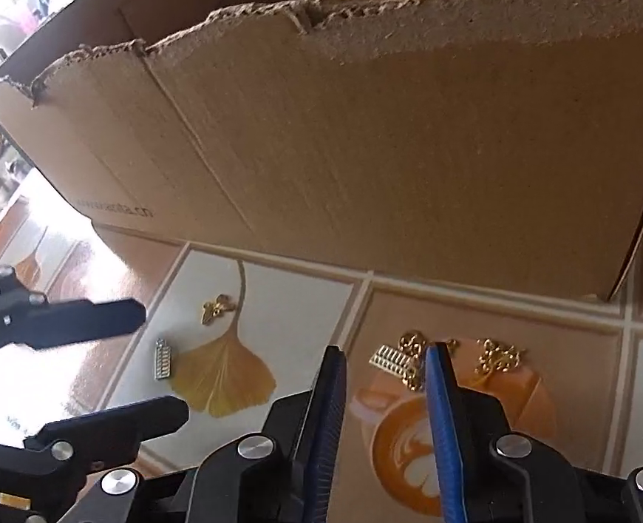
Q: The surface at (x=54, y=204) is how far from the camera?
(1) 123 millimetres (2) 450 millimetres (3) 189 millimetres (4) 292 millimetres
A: 4
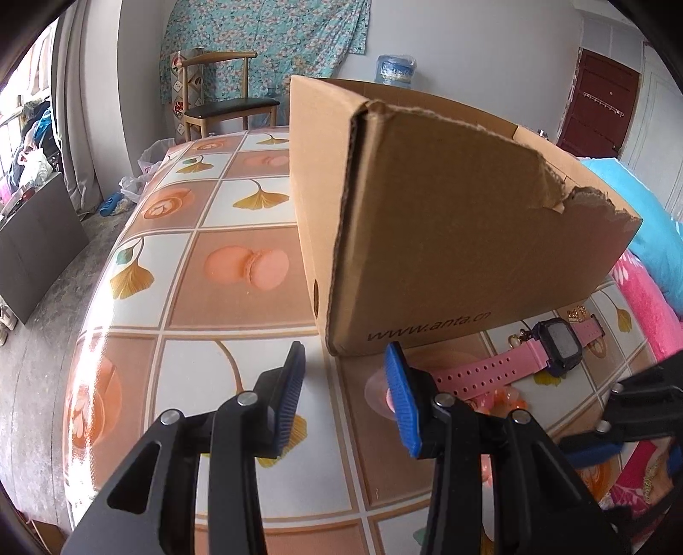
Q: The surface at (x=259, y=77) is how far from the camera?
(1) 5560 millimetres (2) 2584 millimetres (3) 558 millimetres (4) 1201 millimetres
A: 4
